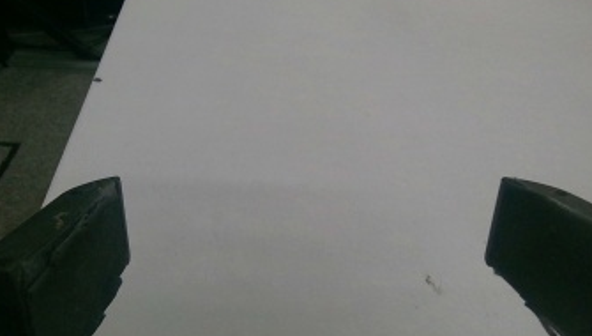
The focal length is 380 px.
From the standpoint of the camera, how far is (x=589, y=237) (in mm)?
74

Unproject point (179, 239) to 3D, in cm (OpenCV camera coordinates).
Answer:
(-4.7, 2.9, 14.9)

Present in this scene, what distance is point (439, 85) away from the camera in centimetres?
25.9

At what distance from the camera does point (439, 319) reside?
0.481 feet

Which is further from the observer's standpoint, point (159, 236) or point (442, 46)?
point (442, 46)

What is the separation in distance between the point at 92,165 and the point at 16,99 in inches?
51.58

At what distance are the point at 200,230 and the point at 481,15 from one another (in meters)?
0.319

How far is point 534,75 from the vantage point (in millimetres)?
291

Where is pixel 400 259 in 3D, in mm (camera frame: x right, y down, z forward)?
(43, 38, 162)

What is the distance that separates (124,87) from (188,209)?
0.298ft

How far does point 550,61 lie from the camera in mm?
309

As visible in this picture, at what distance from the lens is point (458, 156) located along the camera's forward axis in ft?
0.703

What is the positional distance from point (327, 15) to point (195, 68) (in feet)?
0.412

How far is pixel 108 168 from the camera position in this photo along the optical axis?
166 millimetres

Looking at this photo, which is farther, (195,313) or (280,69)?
(280,69)

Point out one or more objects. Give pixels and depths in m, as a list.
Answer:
- bare white table (334, 89): 0.237 m

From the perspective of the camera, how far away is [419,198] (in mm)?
187

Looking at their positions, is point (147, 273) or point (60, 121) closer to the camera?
point (147, 273)
